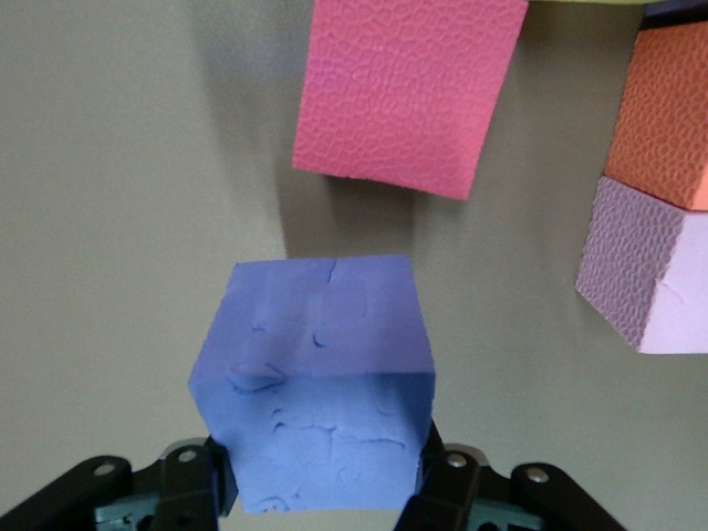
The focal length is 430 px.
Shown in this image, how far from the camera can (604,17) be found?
171 mm

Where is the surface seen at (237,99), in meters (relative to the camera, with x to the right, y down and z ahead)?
(-0.052, -0.073, 0.183)

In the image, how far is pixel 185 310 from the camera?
0.747ft

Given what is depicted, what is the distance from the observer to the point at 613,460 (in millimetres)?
281

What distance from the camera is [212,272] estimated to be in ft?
0.72

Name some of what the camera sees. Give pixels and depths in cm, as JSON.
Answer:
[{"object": "purple block", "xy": [315, 388], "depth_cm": 11.1}]

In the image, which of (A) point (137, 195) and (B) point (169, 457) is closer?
(B) point (169, 457)

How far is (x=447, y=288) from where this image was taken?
0.733 ft

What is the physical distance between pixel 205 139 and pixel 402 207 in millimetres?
94

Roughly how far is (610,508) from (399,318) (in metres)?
0.29

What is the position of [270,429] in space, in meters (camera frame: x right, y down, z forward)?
(-0.024, 0.044, 0.118)

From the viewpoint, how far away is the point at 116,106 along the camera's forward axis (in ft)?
0.60

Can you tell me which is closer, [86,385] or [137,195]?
[137,195]

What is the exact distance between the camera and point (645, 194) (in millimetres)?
169

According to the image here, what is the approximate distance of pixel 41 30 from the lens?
17.1 cm

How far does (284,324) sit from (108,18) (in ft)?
0.48

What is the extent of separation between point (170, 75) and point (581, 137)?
0.18 meters

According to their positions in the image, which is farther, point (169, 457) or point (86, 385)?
point (86, 385)
